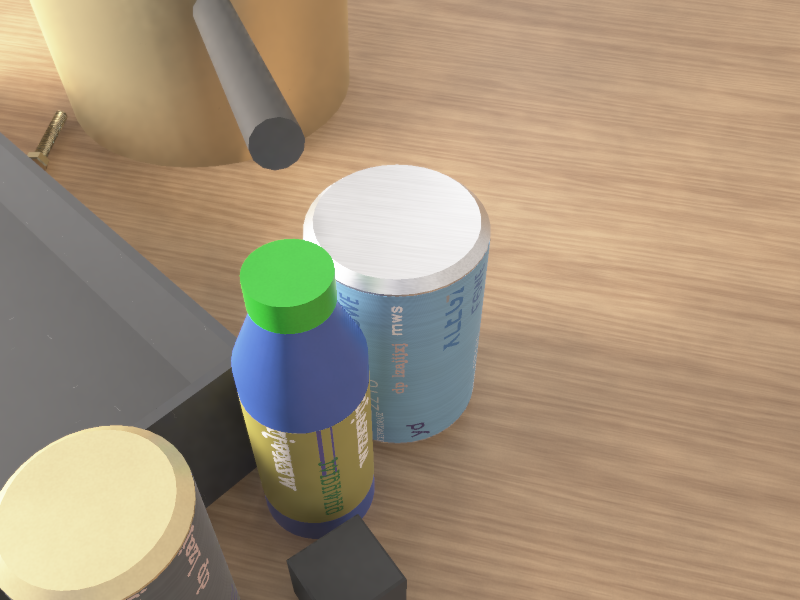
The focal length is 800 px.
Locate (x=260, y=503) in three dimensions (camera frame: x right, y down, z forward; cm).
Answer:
(-6.1, 9.0, 35.2)

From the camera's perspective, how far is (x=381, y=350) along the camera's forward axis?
317mm

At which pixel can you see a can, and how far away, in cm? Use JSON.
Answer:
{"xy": [409, 289], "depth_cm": 29.2}

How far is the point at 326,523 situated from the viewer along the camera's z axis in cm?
33.2

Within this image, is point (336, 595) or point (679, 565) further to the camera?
point (679, 565)

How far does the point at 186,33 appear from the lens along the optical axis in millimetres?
437

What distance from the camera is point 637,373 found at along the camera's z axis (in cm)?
39.9

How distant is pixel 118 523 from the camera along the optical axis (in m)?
0.202

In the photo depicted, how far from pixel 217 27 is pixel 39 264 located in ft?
0.560

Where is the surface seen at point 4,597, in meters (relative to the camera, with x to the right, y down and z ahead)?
(-0.139, 0.105, 0.282)

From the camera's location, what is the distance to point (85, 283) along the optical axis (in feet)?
1.432

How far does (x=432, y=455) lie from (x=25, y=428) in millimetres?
191

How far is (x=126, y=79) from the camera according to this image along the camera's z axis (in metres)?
0.461

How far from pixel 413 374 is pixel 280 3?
0.242 m

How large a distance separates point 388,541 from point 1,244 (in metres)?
0.285

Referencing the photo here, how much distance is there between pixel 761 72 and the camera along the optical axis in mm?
579

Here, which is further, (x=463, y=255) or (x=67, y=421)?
(x=67, y=421)

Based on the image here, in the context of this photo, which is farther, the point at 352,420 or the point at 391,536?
the point at 391,536
